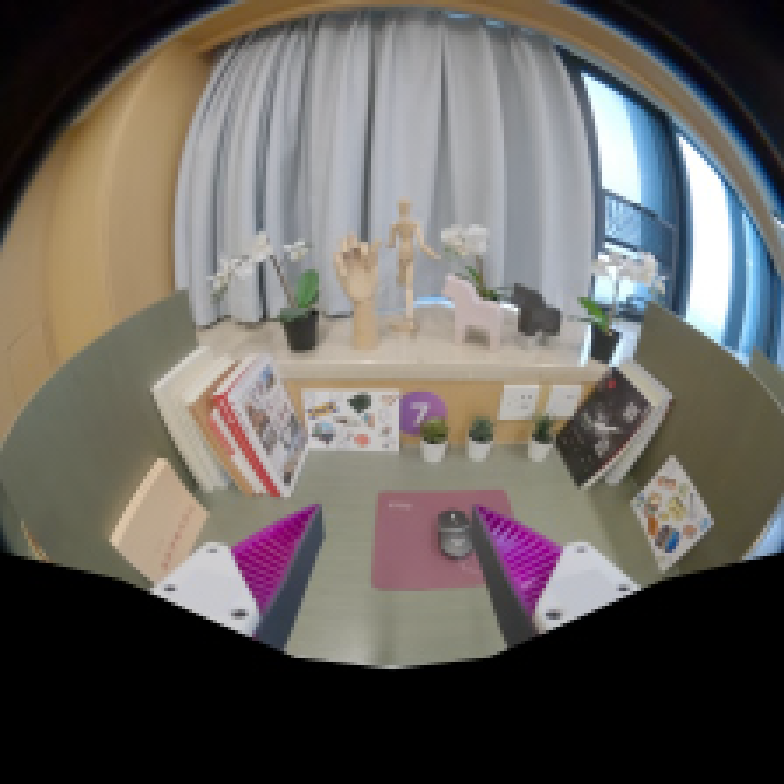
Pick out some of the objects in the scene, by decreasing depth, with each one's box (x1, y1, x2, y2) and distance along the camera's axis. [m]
sticker sheet: [301, 388, 399, 452], 0.670 m
purple round sign: [399, 392, 448, 438], 0.663 m
small potted plant: [528, 413, 553, 462], 0.649 m
small potted plant: [420, 416, 448, 462], 0.639 m
small potted plant: [469, 416, 494, 462], 0.638 m
pink horse figurine: [441, 276, 504, 350], 0.637 m
wooden mannequin figure: [388, 200, 441, 332], 0.628 m
white potted orchid: [441, 224, 504, 301], 0.625 m
black horse figurine: [511, 284, 560, 336], 0.614 m
wooden hand model: [332, 234, 382, 350], 0.573 m
book: [556, 368, 654, 490], 0.563 m
book: [150, 346, 231, 494], 0.525 m
book: [214, 354, 308, 497], 0.519 m
white potted orchid: [578, 252, 665, 364], 0.515 m
maroon mouse pad: [371, 490, 514, 592], 0.485 m
gray computer mouse: [438, 511, 472, 560], 0.477 m
book: [182, 357, 262, 497], 0.459 m
book: [108, 458, 206, 584], 0.386 m

